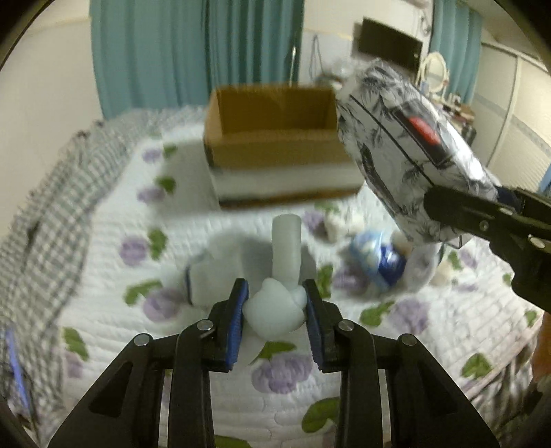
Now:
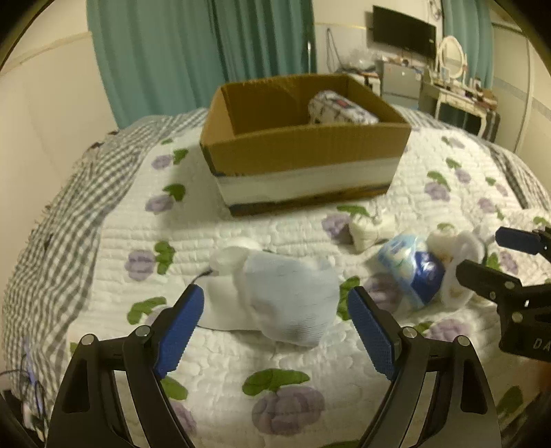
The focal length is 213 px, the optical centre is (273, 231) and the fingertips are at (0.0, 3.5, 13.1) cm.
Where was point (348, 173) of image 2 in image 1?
[326, 176]
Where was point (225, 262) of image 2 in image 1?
[217, 249]
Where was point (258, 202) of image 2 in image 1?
[246, 197]
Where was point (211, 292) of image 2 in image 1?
[203, 276]
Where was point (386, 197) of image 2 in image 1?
[357, 198]
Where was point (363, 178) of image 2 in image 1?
[338, 180]
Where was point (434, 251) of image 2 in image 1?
[397, 245]
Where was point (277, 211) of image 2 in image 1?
[261, 206]
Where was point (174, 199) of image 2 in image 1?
[165, 190]
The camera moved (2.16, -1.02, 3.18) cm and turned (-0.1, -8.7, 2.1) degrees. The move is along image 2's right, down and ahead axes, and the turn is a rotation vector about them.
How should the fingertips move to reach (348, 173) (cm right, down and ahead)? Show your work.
Match in image 1: (326, 176)
Lens distortion: too large to triangulate
Estimated depth ≈ 21.4 cm
Right of the camera ≈ 8.2 cm
Down from the camera ≈ -6.3 cm
Offset = (right, down, depth) − fingertips = (8.2, -6.3, 21.4) − (0.0, 3.5, 13.1) = (8.2, -9.8, 8.3) cm
Would closing now pinch that exact spot? no
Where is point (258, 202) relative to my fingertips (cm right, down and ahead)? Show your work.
Match in image 1: (246, 197)
Lens distortion: small
Without the rotation = (246, 197) rotated by (0.1, 8.7, -2.1) degrees = (277, 197)
Parallax in x = 277 − 258 = 19 px
Pixels from centre = 277 − 273 = 4 px
Depth = (focal length × move right − pixels from centre × move ahead) ÷ parallax = (213 × 2.16 − 4 × 3.18) ÷ 19 = (460.08 − 12.72) ÷ 19 = 447.36 ÷ 19 = 23.5 cm
Right of the camera = (x − centre x) × depth ÷ focal length = (258 − 273) × 23.5 ÷ 213 = -1.7 cm
Down from the camera = (y − centre y) × depth ÷ focal length = (202 − 231) × 23.5 ÷ 213 = -3.2 cm
Offset = (right, down, depth) − fingertips = (-1.7, -3.2, 23.5) − (0.0, 3.5, 13.1) = (-1.7, -6.7, 10.4) cm
Would closing now pinch that exact spot? no
